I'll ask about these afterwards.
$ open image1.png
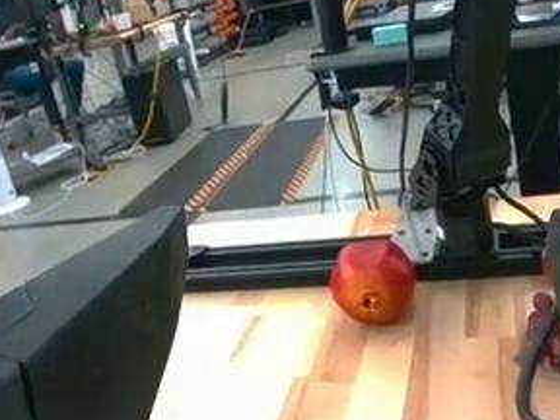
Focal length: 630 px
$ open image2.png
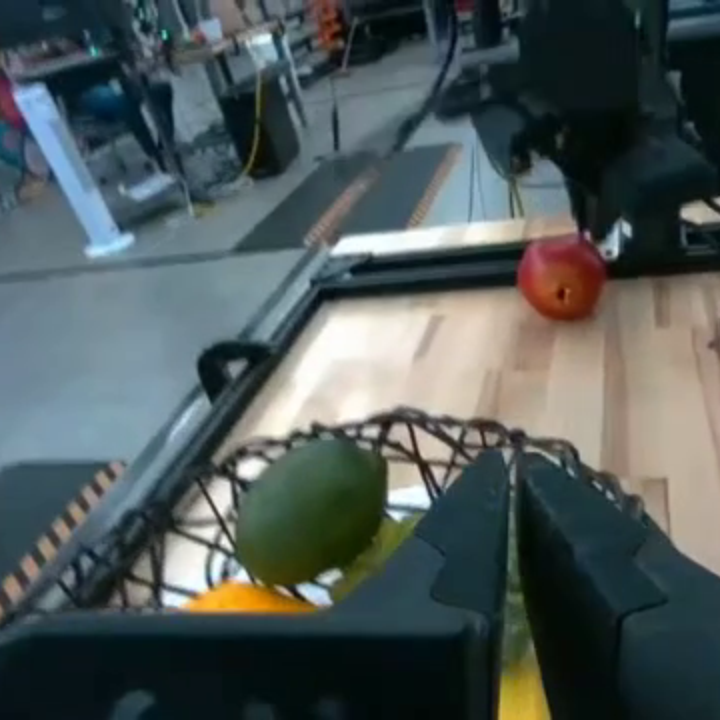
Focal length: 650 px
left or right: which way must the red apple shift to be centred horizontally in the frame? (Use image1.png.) left
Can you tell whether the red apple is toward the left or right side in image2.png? right
